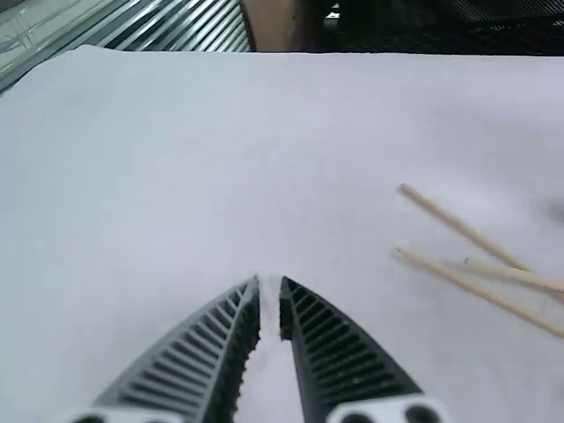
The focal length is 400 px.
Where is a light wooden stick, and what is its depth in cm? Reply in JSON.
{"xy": [410, 191], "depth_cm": 27.6}
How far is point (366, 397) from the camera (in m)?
0.083
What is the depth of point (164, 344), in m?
0.099
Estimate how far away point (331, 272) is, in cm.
23.8
